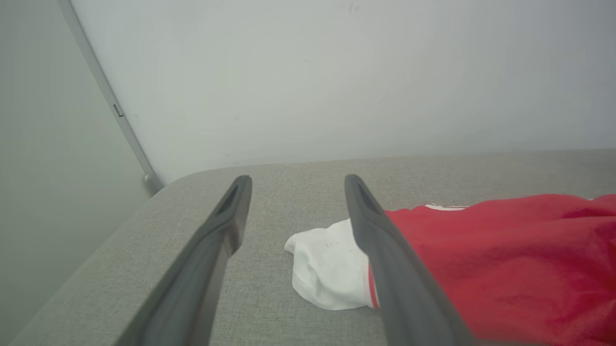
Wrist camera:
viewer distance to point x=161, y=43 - 54.7 cm
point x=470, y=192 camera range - 30.1 cm
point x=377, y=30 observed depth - 48.5 cm
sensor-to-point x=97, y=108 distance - 58.0 cm
